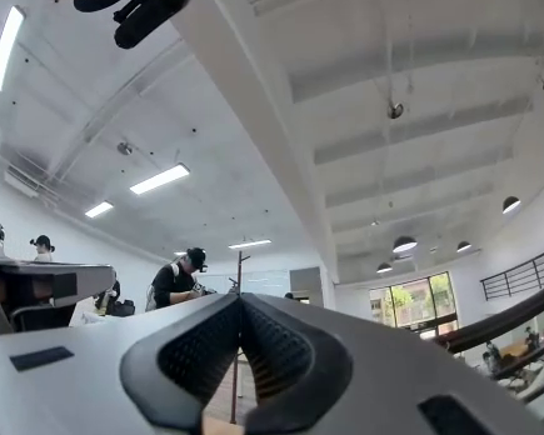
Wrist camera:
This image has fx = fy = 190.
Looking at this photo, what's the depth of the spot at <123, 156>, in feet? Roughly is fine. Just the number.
9
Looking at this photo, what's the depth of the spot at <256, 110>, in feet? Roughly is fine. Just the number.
3
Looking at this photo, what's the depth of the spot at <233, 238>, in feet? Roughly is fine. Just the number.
22
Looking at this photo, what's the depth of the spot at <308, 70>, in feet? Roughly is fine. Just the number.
6
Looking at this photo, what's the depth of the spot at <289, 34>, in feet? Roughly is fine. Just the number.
5
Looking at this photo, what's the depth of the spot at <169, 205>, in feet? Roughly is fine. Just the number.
15
